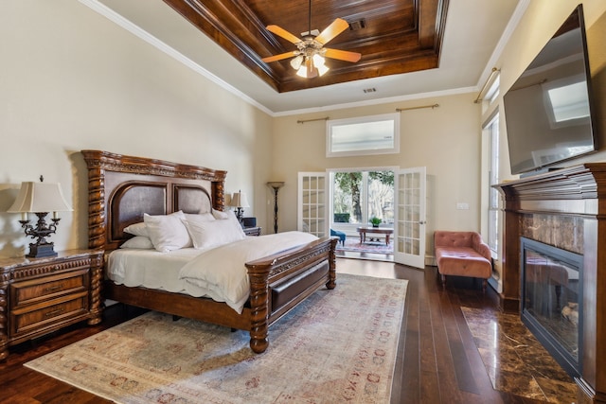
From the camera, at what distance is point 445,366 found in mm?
2133

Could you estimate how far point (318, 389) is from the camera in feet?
6.11

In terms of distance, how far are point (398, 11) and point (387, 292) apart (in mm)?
3852

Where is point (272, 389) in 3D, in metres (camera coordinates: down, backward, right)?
(1.23, -1.85, -0.20)

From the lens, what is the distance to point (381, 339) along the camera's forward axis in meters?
2.56

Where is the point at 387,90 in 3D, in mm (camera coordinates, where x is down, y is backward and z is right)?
(-2213, -5582, 1678)

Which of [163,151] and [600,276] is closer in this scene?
[600,276]

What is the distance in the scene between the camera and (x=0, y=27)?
8.10ft

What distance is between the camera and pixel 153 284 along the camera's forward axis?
275 centimetres

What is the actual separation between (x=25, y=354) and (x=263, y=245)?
207 cm

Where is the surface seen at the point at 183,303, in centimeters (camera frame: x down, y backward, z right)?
(93, -260, -110)

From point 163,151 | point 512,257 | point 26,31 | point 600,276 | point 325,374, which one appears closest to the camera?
point 600,276

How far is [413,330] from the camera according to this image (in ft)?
9.01

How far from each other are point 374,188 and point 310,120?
15.1 feet

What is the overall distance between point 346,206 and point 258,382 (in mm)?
9043

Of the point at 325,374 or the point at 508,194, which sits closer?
the point at 325,374

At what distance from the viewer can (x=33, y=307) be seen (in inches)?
92.0

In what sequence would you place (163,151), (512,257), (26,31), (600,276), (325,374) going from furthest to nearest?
(163,151) > (512,257) > (26,31) > (325,374) > (600,276)

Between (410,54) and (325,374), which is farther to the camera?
(410,54)

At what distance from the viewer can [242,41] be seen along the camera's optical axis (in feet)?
14.0

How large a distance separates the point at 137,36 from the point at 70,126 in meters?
1.53

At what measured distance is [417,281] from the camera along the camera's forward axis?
4488 mm

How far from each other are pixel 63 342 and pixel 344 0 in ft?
15.8
